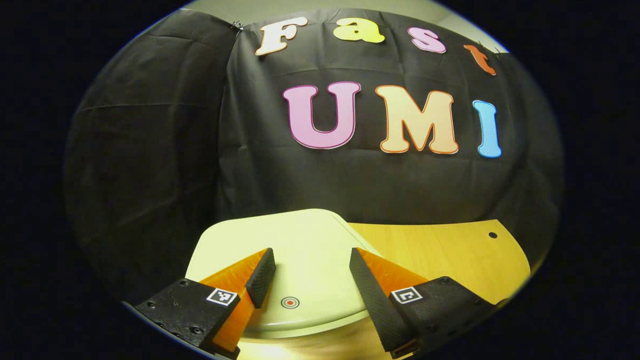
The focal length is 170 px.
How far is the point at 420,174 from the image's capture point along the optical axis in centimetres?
55.9

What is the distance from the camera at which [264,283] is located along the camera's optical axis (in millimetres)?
102

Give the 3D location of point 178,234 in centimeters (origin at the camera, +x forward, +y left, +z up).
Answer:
(40.2, 49.4, -21.9)

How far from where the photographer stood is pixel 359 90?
1.674 ft

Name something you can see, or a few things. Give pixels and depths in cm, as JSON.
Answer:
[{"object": "lid", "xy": [301, 241], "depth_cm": 18.3}]

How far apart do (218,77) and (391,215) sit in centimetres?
102.9

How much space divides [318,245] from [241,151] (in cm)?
66.9

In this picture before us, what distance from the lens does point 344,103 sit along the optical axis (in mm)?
540

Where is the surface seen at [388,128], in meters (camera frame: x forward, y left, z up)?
(0.537, -0.245, 0.207)

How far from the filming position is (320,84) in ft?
1.758

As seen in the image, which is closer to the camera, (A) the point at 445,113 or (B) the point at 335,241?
(B) the point at 335,241

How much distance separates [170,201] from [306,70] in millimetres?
736

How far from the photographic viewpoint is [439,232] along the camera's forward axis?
1.670ft

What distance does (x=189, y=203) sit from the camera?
476mm

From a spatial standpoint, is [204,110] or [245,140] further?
[245,140]

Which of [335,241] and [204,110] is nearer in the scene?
[335,241]

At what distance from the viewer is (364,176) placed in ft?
2.023

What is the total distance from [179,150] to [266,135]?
0.358m
